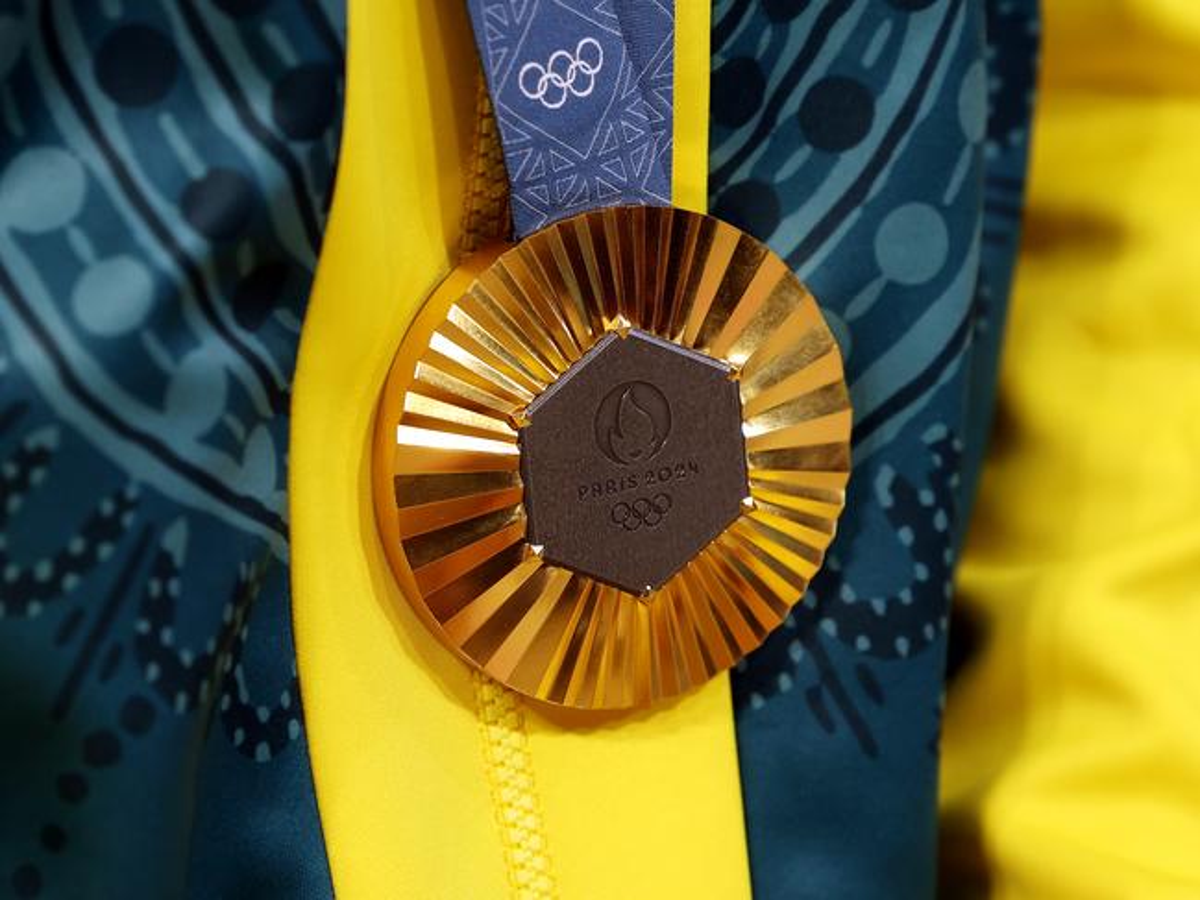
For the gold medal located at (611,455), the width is 0.085 m.
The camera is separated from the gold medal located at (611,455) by 0.381 m.
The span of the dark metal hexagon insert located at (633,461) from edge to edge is 0.041 m.
